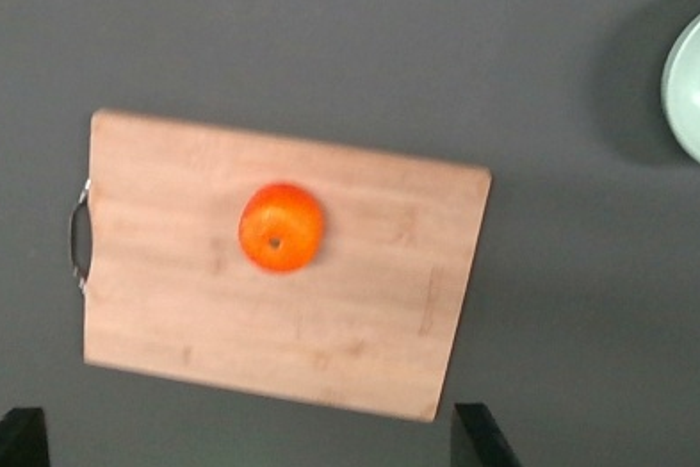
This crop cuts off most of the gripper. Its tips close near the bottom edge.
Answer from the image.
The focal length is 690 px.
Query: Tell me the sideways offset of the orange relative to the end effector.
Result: In the left-right direction, the orange is displaced from the claw by 0.1 cm to the right.
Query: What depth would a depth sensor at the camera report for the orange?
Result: The camera is separated from the orange by 52.6 cm.
